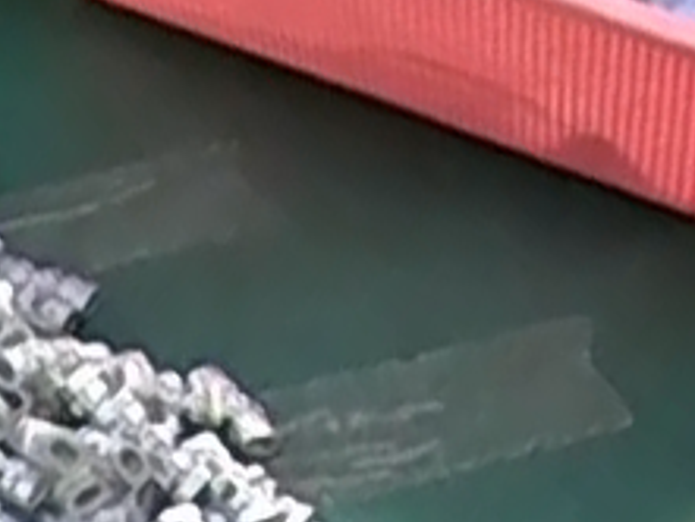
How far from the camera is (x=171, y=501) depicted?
41.8 cm

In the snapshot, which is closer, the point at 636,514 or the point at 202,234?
the point at 636,514

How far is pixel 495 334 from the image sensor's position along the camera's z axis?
1.608 feet

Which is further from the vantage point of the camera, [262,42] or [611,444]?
[262,42]

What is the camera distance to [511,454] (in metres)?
0.46

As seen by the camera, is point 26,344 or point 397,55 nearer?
point 26,344

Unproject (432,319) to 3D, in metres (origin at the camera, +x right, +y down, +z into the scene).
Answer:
(0.023, 0.016, 0.496)

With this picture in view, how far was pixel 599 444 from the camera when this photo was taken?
0.46 m

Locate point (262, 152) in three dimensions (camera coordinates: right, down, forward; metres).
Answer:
(-0.026, -0.033, 0.546)

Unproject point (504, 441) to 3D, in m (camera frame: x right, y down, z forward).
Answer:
(0.040, 0.046, 0.457)

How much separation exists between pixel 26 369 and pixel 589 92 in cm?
17.9

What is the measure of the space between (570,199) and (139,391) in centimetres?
16.5

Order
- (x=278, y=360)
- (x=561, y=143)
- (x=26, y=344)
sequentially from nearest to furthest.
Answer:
(x=26, y=344) < (x=278, y=360) < (x=561, y=143)

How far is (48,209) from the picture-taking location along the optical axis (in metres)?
0.53

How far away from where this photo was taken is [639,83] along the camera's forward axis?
0.48 m

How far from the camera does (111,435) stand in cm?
41.6

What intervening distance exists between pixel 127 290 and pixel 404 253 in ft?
0.26

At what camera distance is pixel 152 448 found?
416 millimetres

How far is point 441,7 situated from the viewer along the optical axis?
513 millimetres

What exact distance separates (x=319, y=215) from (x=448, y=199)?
4.0 cm

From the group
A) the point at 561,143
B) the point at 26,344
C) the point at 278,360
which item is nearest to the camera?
the point at 26,344

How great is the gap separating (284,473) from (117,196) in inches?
4.96

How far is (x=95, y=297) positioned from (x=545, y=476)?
130mm
